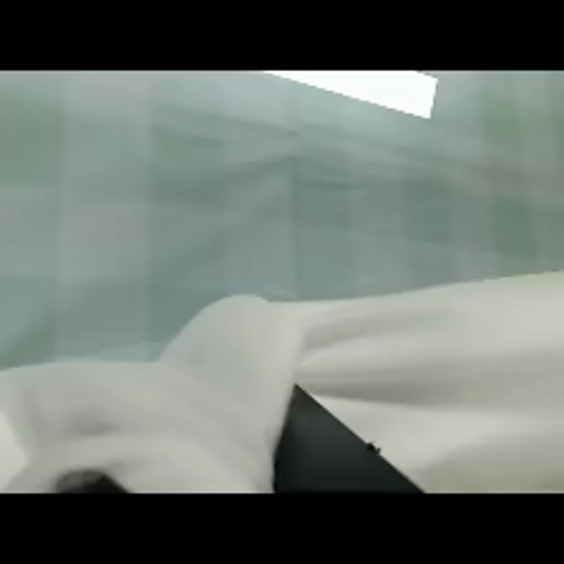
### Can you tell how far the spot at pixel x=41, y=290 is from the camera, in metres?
Roughly 0.245 metres from the viewpoint.

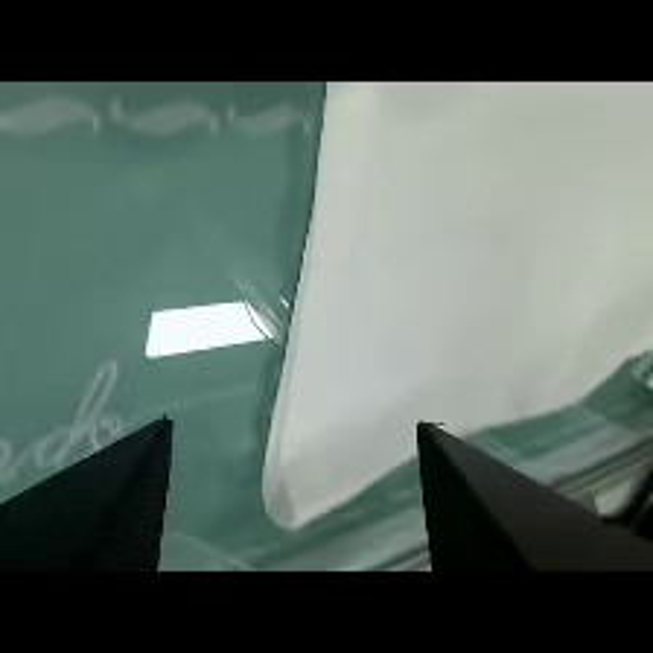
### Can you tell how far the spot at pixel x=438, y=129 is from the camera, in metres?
Roughly 0.267 metres from the viewpoint.

